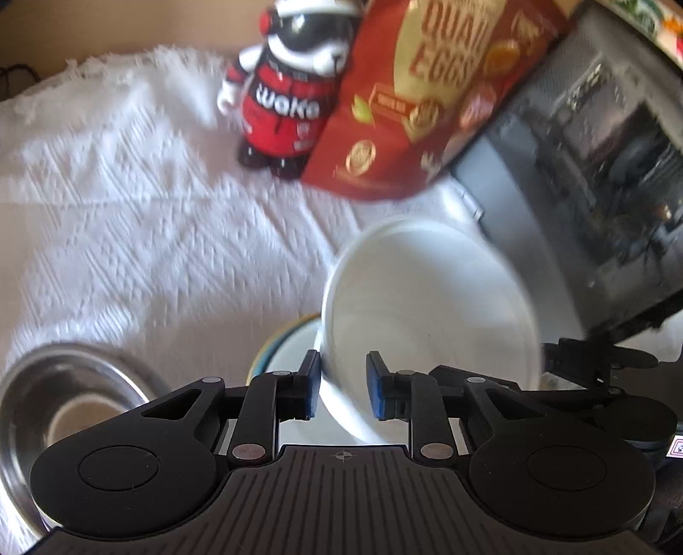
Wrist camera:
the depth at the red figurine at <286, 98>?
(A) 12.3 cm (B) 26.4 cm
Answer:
(B) 26.4 cm
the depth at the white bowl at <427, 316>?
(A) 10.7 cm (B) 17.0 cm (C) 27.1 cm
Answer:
(B) 17.0 cm
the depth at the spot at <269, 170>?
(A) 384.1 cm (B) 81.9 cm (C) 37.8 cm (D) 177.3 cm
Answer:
(C) 37.8 cm
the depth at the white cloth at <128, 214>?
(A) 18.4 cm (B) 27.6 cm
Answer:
(B) 27.6 cm
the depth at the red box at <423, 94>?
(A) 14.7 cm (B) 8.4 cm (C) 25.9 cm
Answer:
(C) 25.9 cm
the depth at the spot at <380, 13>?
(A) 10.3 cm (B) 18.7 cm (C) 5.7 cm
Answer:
(B) 18.7 cm
